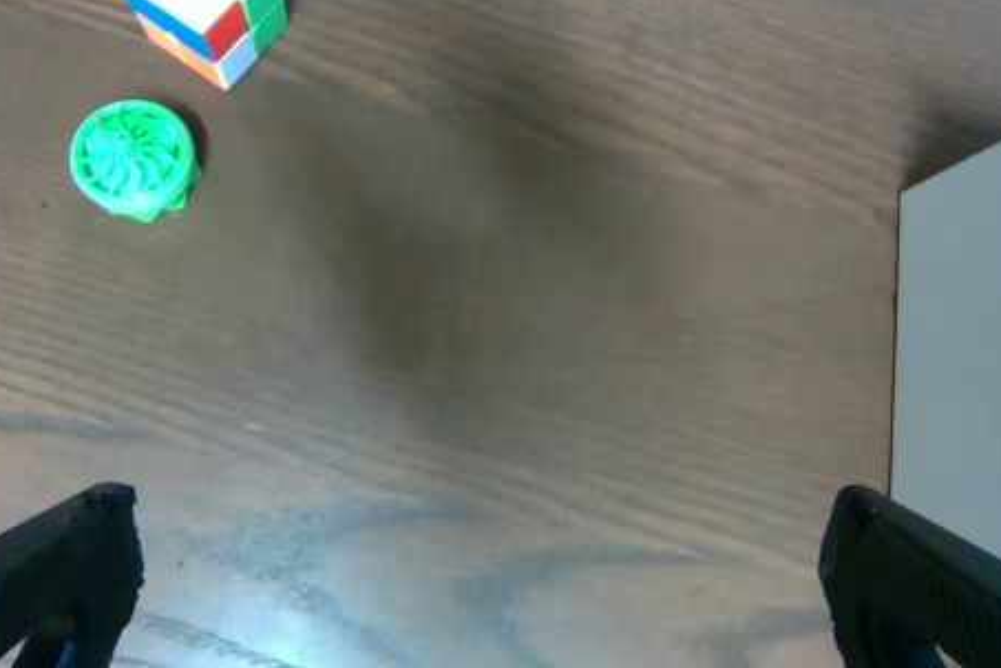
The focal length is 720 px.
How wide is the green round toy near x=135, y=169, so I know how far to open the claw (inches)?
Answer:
About 2.1in, judging by the image.
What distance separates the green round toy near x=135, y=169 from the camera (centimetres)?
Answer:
Somewhere near 31.4cm.
